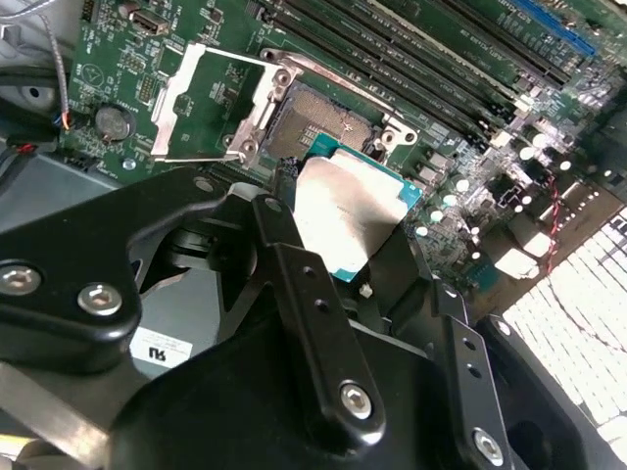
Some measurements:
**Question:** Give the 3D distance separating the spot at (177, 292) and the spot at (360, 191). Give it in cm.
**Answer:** around 13.0 centimetres

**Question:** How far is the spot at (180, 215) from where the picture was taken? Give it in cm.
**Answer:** around 9.1 centimetres

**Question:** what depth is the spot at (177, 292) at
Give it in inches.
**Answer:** around 8.6 inches

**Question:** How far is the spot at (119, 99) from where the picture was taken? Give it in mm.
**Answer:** around 229 millimetres

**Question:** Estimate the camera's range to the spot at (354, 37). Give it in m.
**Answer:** around 0.202 metres

